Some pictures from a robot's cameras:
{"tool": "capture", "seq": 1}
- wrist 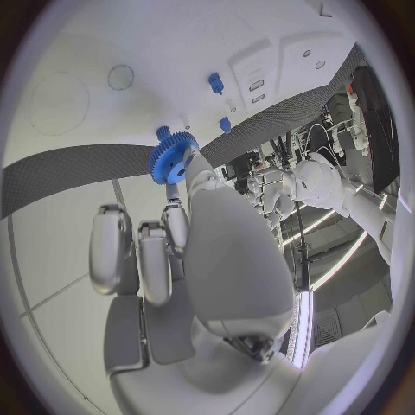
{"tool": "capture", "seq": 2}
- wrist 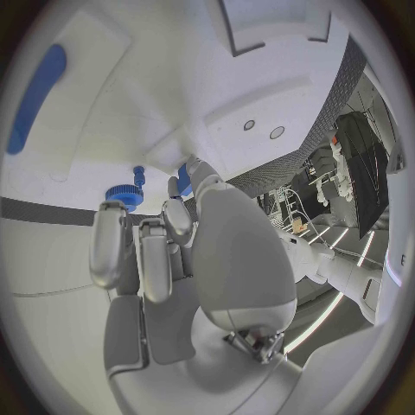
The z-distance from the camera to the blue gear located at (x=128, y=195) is 15.2 cm.
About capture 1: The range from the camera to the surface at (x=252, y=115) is 23.3 cm.
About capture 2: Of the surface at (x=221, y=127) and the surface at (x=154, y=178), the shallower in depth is the surface at (x=221, y=127).
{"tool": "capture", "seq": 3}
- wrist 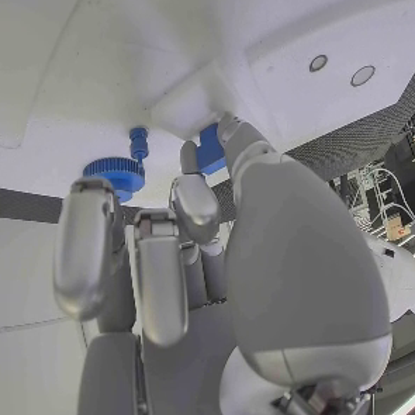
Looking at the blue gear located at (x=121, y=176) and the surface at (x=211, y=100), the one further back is the blue gear located at (x=121, y=176).
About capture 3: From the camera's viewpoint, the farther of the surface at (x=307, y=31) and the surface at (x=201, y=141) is the surface at (x=201, y=141).
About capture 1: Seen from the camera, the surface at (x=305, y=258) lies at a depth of 52.9 cm.
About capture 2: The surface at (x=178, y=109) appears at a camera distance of 8.3 cm.
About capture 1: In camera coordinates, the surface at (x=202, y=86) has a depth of 12.1 cm.
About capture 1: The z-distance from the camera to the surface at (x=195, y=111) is 16.3 cm.
